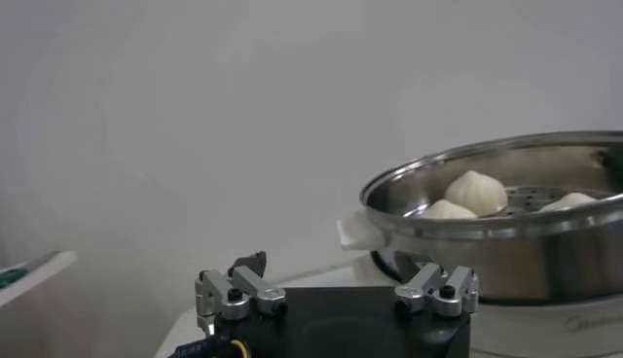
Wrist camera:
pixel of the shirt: not visible
which nearer the steamer at pixel x=506, y=229 vs point x=25, y=199: the steamer at pixel x=506, y=229
